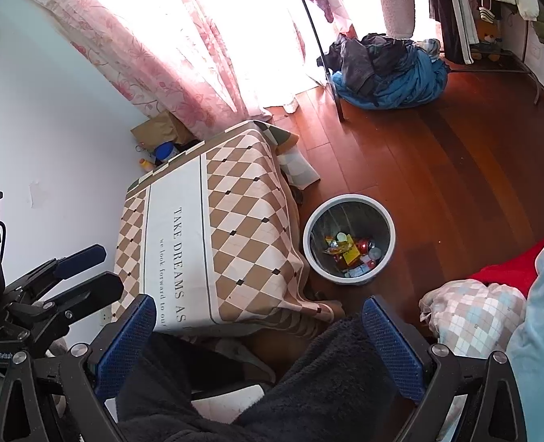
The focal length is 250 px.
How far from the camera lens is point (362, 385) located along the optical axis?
0.27 meters

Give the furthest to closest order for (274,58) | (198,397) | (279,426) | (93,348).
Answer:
(274,58), (198,397), (279,426), (93,348)

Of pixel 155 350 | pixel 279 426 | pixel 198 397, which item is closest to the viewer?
pixel 279 426

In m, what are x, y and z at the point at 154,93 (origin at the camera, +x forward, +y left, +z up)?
(0.986, 0.555, 0.616)

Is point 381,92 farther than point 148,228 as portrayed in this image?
Yes

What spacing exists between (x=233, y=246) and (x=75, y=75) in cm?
144.7

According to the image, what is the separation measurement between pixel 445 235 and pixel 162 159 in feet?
4.91

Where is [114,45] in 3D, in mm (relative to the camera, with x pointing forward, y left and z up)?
(708, 660, 766)

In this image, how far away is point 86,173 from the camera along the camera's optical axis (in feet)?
3.21

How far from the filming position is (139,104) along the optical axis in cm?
123.2

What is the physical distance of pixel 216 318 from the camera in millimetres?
495

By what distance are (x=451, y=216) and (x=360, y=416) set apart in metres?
0.81

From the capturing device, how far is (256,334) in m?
0.87

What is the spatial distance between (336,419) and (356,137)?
1.10 m

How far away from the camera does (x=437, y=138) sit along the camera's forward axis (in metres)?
0.90

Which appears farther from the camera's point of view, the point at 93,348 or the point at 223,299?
the point at 223,299

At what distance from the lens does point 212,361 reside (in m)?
0.65

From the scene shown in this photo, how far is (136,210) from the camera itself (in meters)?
0.78

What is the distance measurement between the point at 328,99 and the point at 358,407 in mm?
1386

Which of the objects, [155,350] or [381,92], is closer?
[155,350]

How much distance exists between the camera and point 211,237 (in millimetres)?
589

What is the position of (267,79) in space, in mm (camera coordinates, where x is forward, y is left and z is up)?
(1159, 16, 742)

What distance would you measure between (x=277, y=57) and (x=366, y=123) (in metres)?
0.57
